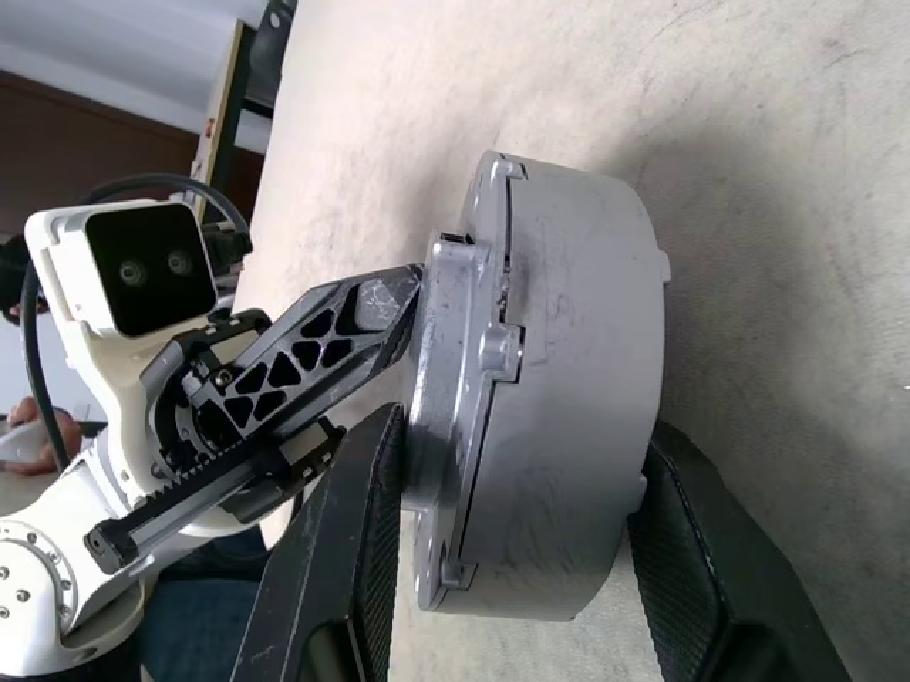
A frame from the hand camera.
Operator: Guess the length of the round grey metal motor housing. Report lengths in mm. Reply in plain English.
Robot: 72 millimetres, roughly.
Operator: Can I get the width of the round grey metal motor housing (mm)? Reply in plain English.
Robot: Somewhere near 34 millimetres.
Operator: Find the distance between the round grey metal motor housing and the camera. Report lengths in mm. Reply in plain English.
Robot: About 74 millimetres from the camera.
